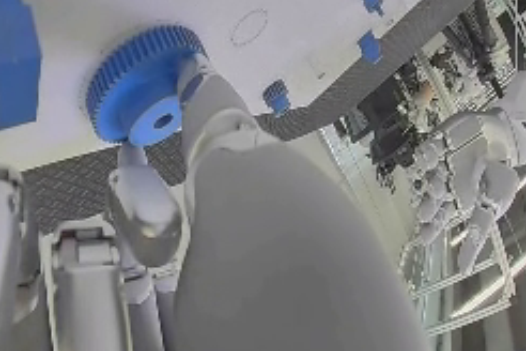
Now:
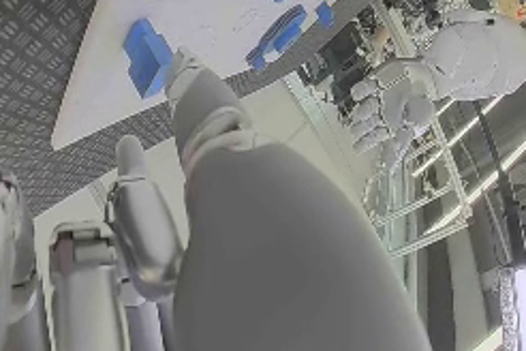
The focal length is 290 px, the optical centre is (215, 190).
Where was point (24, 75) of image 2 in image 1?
out of view
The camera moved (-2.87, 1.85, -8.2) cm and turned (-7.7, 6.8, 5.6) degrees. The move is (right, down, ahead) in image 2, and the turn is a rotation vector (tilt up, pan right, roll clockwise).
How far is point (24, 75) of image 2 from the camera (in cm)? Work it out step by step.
In image 1: out of view, so can't triangulate
Depth ≈ 10.9 cm
